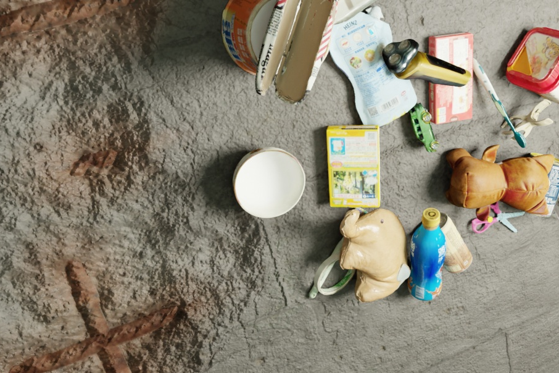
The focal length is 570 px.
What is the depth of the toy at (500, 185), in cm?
105.0
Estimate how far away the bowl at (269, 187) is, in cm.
90.3
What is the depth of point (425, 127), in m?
0.975
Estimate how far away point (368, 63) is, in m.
0.906
